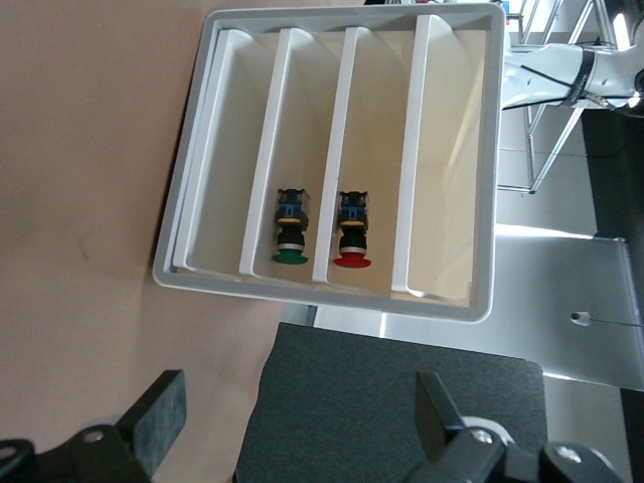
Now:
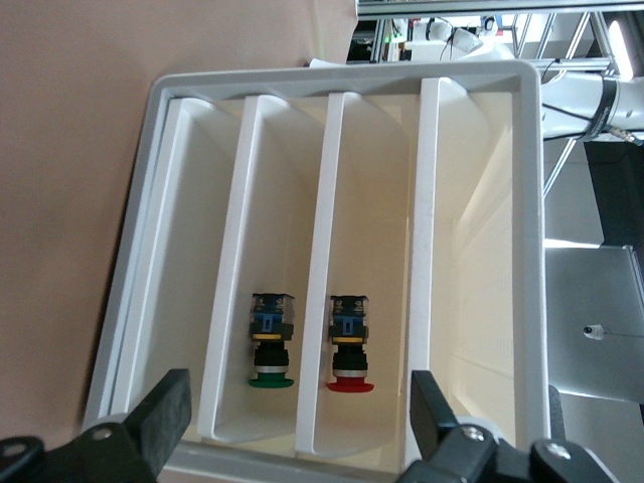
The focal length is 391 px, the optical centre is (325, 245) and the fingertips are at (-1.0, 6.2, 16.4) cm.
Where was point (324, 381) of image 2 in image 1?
[333, 257]
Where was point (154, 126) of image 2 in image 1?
[207, 52]
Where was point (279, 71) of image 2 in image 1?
[307, 9]
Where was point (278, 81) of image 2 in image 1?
[306, 16]
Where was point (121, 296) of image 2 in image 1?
[181, 179]
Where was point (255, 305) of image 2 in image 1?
[280, 198]
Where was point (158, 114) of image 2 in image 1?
[210, 41]
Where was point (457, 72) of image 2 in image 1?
[444, 12]
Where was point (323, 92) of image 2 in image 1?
[341, 27]
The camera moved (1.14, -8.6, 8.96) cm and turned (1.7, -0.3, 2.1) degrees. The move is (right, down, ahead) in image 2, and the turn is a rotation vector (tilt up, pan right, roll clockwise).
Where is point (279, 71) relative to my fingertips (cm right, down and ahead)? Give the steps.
Same point in image 1: (307, 9)
Lens distortion: small
Corrected for the turn = (307, 9) rotated by (-1.7, 0.3, -2.1) degrees = (301, 25)
Shift in y = 25 - 71 = -46 px
Pixels from centre = 25 - 245 = -220 px
Depth = (focal length * move down - pixels from centre * move ahead) / shift = (391 * (-8.6) - (-220) * 8.96) / (-46) = (-3362.6 - (-1971.2)) / (-46) = -1391.4 / (-46) = 30.2 cm
Right of the camera = (x - centre x) * depth / focal length = (279 - 325) * 30.2 / 391 = -3.6 cm
Down from the camera = (y - centre y) * depth / focal length = (71 - 245) * 30.2 / 391 = -13.4 cm
Offset = (right, down, depth) - fingertips = (-3.6, -13.4, 30.2) - (-1.0, 6.2, 16.4) = (-2.6, -19.6, 13.8) cm
Between the fingers? no
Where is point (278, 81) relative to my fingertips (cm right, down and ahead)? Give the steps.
Same point in image 1: (306, 16)
Lens distortion: small
Corrected for the turn = (306, 16) rotated by (-1.7, 0.3, -2.1) degrees = (300, 32)
Shift in y = 32 - 81 = -49 px
Pixels from centre = 32 - 245 = -213 px
Depth = (focal length * move down - pixels from centre * move ahead) / shift = (391 * (-8.6) - (-213) * 8.96) / (-49) = (-3362.6 - (-1908.48)) / (-49) = -1454.12 / (-49) = 29.7 cm
Right of the camera: about -3.6 cm
Down from the camera: about -12.6 cm
Offset = (right, down, depth) - fingertips = (-3.6, -12.6, 29.7) - (-1.0, 6.2, 16.4) = (-2.6, -18.8, 13.3) cm
Between the fingers? no
